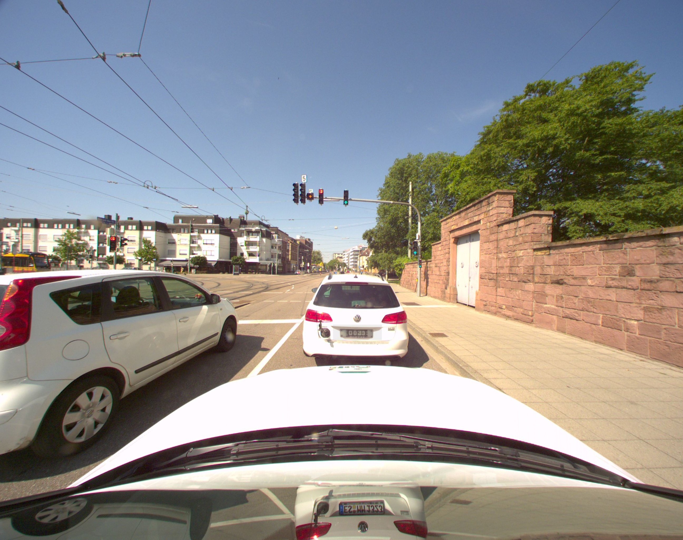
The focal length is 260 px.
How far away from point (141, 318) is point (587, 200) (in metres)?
15.3

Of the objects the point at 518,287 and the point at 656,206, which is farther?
the point at 656,206

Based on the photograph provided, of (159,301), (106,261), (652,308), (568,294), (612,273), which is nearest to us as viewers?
(159,301)

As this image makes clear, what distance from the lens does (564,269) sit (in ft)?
18.0

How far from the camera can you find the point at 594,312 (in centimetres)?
485

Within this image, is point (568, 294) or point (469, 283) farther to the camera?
point (469, 283)

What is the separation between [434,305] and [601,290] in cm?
592

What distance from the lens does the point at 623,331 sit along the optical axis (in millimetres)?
4301

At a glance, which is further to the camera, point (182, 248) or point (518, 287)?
point (182, 248)

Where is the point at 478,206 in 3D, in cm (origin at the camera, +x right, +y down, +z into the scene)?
(468, -217, 905)

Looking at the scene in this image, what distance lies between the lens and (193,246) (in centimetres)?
6466

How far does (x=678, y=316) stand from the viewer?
3594mm

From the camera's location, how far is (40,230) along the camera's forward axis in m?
61.9

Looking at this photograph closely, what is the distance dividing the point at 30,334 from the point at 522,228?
872 centimetres

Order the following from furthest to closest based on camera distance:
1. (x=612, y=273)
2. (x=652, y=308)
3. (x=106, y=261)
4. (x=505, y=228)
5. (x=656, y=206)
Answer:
1. (x=106, y=261)
2. (x=656, y=206)
3. (x=505, y=228)
4. (x=612, y=273)
5. (x=652, y=308)

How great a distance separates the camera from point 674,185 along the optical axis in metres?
11.1

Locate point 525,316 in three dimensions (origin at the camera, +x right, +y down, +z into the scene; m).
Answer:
(4.62, 1.21, 6.59)

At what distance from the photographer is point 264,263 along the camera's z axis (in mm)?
70462

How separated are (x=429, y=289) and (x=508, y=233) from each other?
301 inches

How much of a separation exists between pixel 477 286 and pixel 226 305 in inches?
339

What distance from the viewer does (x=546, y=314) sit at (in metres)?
5.98

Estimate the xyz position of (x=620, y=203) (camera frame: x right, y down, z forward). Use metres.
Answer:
(11.63, -2.71, 10.83)

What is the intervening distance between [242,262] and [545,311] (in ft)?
222
